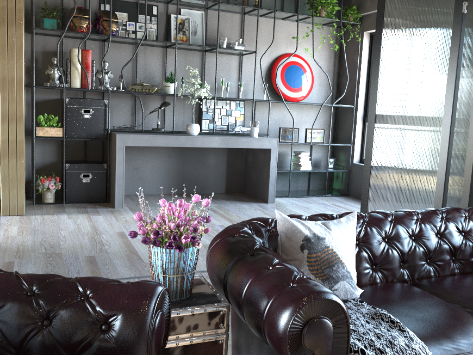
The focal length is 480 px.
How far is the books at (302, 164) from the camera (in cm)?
727.7
